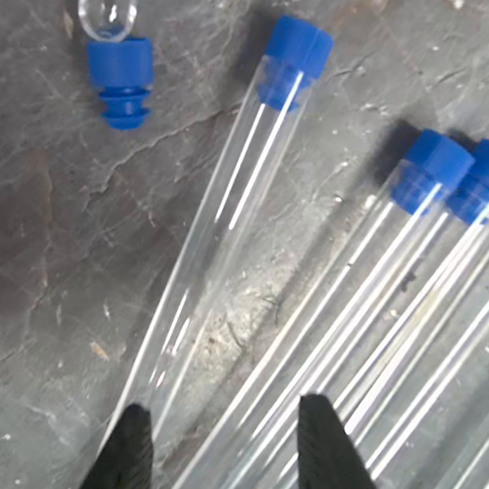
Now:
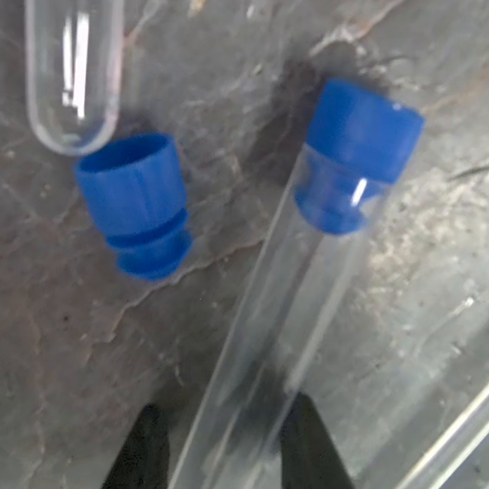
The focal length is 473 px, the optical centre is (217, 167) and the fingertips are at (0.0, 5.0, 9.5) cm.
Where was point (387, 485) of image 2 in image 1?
[294, 306]
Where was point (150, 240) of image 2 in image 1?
[141, 98]
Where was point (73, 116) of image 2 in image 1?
[109, 15]
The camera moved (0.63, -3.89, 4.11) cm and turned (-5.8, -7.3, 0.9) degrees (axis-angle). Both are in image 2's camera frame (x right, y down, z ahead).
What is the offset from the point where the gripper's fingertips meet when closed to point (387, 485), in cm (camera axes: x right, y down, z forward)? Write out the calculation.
Match in image 1: (294, 306)
Lens distortion: small
Corrected for the turn = (294, 306) rotated by (5.8, 7.3, -0.9) degrees = (357, 257)
Disparity in y = 257 - 485 = -228 px
Pixels from centre = 257 - 167 = 90 px
Depth = (focal length * move down - pixels from centre * move ahead) / disparity = (473 * (-3.89) - 90 * 4.11) / (-228) = (-1839.97 - 369.9) / (-228) = -2209.87 / (-228) = 9.7 cm
Right of the camera ≈ 3.5 cm
Down from the camera ≈ 6.1 cm
Offset = (right, down, depth) - fingertips = (3.5, 6.1, 9.7) - (0.0, 5.0, 9.5) = (3.5, 1.1, 0.2) cm
Between the fingers? maybe
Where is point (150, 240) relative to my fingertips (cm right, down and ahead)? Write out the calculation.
Match in image 1: (141, 98)
Lens distortion: small
Corrected for the turn = (141, 98) rotated by (5.8, 7.3, -0.9) degrees = (200, 50)
Disparity in y = 50 - 240 = -190 px
Pixels from centre = 50 - 167 = -117 px
Depth = (focal length * move down - pixels from centre * move ahead) / disparity = (473 * (-3.89) - (-117) * 4.11) / (-190) = (-1839.97 - (-480.87)) / (-190) = -1359.1 / (-190) = 7.2 cm
Right of the camera = (x - centre x) * depth / focal length = (150 - 217) * 7.2 / 473 = -1.0 cm
Down from the camera = (y - centre y) * depth / focal length = (240 - 167) * 7.2 / 473 = 1.1 cm
Offset = (right, down, depth) - fingertips = (-1.0, 1.1, 7.2) - (0.0, 5.0, 9.5) = (-1.0, -3.9, -2.3) cm
Between the fingers? no
